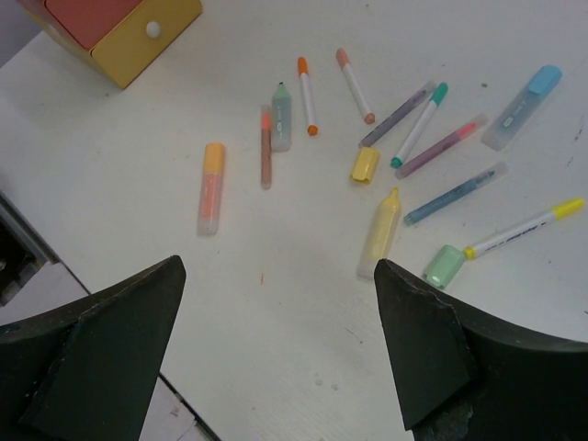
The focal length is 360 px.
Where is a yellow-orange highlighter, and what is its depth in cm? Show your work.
Position in the image: (213, 169)
Edge pixels: (206, 235), (216, 142)
Span in the image = sqrt((216 - 206)**2 + (235 - 142)**2) = 94 px
Actual span ~ 11.9 cm
Depth = focal length * actual span / span in the image = 360 * 11.9 / 94 = 45.6 cm
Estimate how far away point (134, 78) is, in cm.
54.5
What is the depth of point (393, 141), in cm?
41.9
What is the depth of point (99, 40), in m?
0.475
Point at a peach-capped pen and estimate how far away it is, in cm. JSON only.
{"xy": [303, 68], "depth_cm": 48.0}
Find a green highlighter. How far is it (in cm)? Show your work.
Position in the image: (444, 266)
Edge pixels: (434, 258), (455, 273)
Span in the image = sqrt((455 - 434)**2 + (273 - 258)**2) = 26 px
Actual span ~ 2.4 cm
Depth = focal length * actual span / span in the image = 360 * 2.4 / 26 = 33.2 cm
